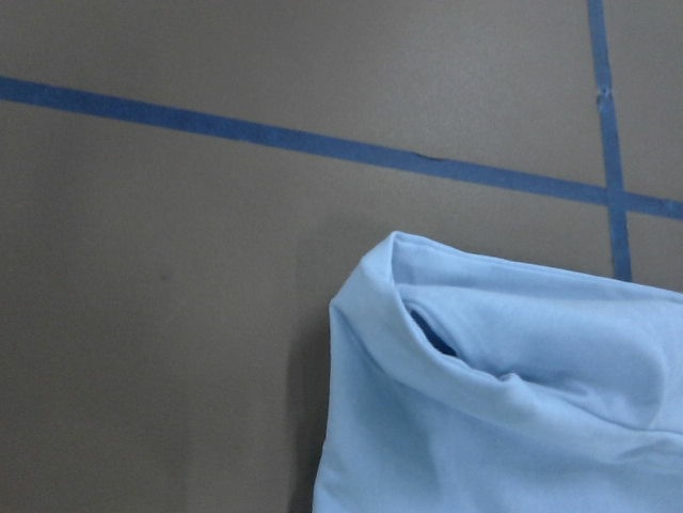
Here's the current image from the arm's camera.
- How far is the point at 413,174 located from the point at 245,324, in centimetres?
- roughly 9.7 centimeters
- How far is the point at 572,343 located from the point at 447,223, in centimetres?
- roughly 6.9 centimeters
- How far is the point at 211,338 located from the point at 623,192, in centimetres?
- roughly 20.3 centimeters
